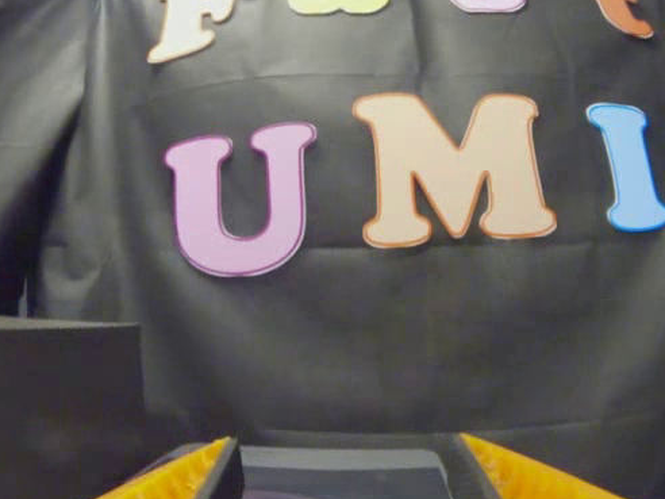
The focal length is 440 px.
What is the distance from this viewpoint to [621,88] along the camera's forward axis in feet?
2.33

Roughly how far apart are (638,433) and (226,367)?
0.79m

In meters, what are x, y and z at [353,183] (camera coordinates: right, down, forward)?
(0.034, -0.126, 0.723)

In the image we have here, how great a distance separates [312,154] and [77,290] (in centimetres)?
56.2

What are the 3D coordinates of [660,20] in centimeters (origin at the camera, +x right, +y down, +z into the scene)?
(81.1, -67.6, 73.2)

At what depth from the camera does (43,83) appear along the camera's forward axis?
766mm

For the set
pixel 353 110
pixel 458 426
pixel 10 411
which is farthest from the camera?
pixel 353 110

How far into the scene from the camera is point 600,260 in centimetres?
67.2

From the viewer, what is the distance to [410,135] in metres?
0.71

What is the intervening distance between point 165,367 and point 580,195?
84.7 centimetres

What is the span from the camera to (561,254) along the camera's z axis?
2.229ft

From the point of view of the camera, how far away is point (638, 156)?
2.241 ft

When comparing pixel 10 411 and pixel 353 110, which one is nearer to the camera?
pixel 10 411

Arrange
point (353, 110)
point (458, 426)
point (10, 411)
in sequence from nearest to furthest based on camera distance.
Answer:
point (10, 411)
point (458, 426)
point (353, 110)

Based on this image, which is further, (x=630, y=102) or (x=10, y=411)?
(x=630, y=102)

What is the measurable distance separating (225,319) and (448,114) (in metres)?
0.57

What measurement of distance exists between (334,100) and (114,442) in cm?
70.1

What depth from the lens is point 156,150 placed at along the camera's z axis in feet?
2.70

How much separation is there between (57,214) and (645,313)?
1175 millimetres

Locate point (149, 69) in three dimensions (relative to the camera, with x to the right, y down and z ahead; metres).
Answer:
(-0.413, -0.463, 0.858)

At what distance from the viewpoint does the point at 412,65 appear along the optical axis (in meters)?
0.74

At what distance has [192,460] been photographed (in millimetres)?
122

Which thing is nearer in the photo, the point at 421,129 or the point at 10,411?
the point at 10,411
